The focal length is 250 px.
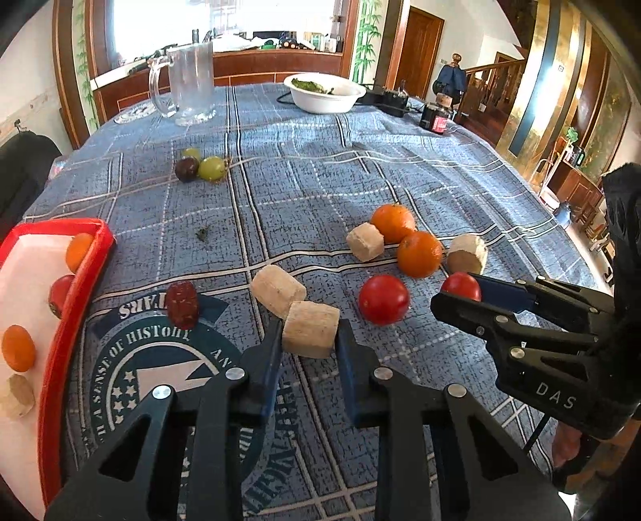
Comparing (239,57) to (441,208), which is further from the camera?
(239,57)

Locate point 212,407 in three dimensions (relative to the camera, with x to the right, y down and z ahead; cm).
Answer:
(-2.9, 4.3, 6.0)

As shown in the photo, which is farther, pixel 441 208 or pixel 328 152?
pixel 328 152

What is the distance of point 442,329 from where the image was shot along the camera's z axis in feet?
0.506

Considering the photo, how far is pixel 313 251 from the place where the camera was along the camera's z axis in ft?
0.606

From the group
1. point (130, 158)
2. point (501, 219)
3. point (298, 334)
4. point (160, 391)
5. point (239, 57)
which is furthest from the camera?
point (239, 57)

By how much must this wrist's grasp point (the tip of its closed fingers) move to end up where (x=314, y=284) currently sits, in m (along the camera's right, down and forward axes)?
(0.005, -0.020, 0.036)

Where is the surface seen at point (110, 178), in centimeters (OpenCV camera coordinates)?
(-24.5, -10.5, 22.0)

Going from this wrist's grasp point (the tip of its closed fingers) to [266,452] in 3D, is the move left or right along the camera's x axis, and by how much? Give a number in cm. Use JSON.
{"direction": "left", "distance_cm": 2.2}

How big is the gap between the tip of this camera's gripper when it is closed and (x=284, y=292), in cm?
2.4

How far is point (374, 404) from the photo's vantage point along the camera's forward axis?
0.067m

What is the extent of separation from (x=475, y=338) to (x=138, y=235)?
0.290 m

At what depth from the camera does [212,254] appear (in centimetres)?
17.7

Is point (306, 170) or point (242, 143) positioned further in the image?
point (242, 143)

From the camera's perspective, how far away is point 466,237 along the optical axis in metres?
0.174

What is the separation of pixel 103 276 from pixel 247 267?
0.127m

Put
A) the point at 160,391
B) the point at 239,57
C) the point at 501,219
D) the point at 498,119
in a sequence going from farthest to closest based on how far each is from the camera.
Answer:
the point at 498,119, the point at 239,57, the point at 501,219, the point at 160,391

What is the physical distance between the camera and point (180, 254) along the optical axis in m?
0.175

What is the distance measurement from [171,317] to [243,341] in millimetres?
47

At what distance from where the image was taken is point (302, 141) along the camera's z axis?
0.993ft

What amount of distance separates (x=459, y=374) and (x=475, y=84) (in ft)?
12.601

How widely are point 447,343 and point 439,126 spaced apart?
18.62 inches

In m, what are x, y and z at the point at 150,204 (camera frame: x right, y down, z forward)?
(-0.160, -0.059, 0.209)

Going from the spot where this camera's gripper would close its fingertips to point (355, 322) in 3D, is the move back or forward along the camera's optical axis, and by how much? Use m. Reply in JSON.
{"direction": "forward", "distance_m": 0.019}

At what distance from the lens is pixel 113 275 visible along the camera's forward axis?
0.502 feet

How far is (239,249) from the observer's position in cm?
18.2

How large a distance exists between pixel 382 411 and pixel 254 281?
0.105 meters
